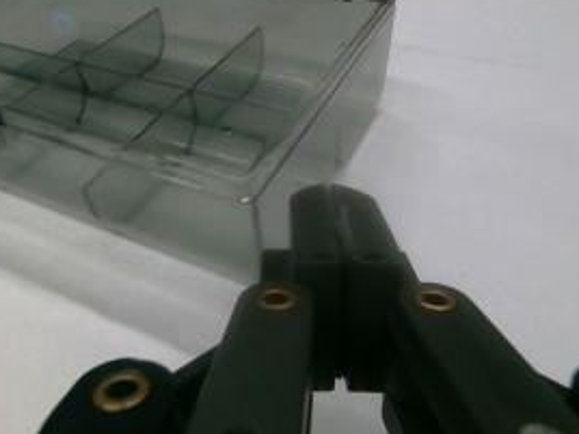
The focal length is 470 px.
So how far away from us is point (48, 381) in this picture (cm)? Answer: 12.9 cm.
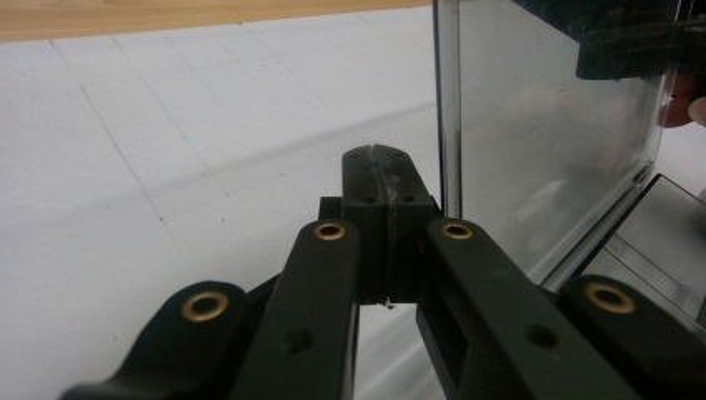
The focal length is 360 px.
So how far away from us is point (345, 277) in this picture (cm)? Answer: 6.4 cm.
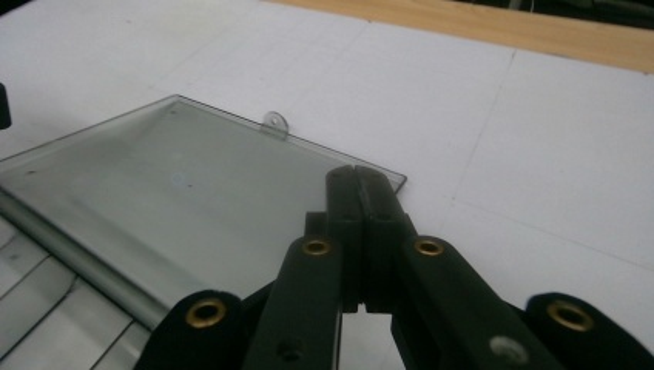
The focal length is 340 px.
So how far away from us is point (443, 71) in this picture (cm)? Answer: 24.5 cm.
